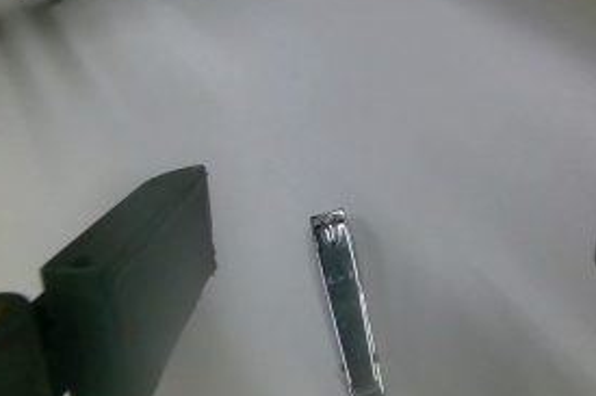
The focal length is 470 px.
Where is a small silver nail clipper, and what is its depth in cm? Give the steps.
Location: (345, 304)
Endpoints: (331, 309), (365, 301)
Span in the image = sqrt((365 - 331)^2 + (309 - 301)^2) = 35 px
True span: about 1.0 cm
Depth = focal length * true span / span in the image = 470 * 1.0 / 35 = 13.4 cm
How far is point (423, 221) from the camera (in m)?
0.157
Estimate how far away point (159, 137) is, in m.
0.201
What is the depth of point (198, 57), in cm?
23.3
